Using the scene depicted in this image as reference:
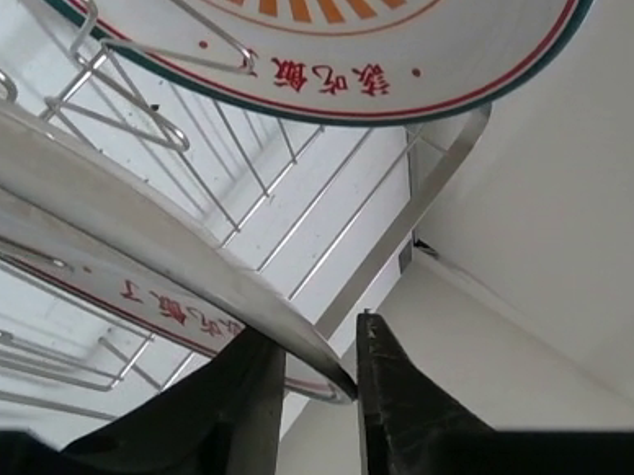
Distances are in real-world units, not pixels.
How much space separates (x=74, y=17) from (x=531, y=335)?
96.4cm

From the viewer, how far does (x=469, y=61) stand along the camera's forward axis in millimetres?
224

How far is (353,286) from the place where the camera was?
427 mm

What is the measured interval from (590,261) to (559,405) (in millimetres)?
424

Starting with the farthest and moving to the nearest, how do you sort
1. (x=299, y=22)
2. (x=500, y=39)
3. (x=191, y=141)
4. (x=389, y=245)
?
(x=389, y=245)
(x=191, y=141)
(x=299, y=22)
(x=500, y=39)

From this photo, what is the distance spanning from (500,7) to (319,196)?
37.3cm

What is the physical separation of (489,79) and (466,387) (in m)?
0.157

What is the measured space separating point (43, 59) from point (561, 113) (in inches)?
15.76

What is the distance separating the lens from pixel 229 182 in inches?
16.87

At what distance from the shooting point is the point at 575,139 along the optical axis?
0.532 m

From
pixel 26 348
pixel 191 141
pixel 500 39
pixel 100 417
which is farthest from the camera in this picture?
pixel 191 141

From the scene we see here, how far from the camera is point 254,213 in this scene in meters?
0.484

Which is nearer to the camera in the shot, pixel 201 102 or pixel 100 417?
pixel 100 417

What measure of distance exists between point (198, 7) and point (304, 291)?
18.41 inches

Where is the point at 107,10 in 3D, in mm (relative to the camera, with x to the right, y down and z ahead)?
(-80, -86, 248)

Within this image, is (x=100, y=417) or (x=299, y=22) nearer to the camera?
(x=100, y=417)

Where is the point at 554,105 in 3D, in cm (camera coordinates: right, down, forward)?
(19.2, -10.7, 51.2)

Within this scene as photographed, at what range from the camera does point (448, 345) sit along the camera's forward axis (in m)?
1.087

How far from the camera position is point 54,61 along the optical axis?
0.266m

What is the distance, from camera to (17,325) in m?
0.337

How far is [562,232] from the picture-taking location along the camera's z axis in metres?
0.685

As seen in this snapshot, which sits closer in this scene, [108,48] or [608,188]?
[108,48]

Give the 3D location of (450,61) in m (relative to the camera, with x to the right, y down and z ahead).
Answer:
(0.048, -0.063, 0.229)
